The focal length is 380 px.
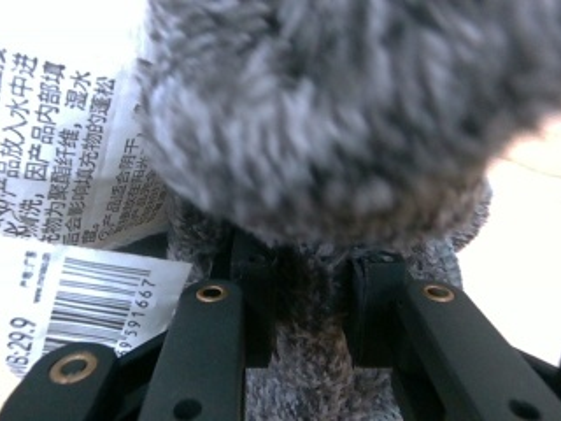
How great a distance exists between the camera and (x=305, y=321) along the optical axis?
0.085 meters

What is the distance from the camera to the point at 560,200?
13.0cm

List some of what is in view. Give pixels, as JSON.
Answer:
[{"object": "printed tag", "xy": [32, 192]}, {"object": "grey fuzzy sock", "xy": [356, 113]}]

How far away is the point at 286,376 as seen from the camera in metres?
0.088

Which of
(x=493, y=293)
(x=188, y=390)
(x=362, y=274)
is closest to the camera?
(x=188, y=390)

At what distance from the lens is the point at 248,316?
0.076 metres

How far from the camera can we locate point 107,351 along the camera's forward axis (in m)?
0.059

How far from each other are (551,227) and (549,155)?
26mm

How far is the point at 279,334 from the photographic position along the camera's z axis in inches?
3.40

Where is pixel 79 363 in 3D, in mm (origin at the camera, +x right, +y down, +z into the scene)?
(-31, 24, 58)

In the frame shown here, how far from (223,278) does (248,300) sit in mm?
11

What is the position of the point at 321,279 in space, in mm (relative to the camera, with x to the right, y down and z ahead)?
(9, 15, 83)

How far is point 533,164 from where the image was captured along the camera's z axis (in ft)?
0.443

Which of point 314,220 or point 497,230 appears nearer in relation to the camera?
point 314,220

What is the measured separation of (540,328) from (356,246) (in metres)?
0.081

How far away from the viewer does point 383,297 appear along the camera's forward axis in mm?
76

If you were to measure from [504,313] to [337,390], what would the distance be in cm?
7.0

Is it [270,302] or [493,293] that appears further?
[493,293]
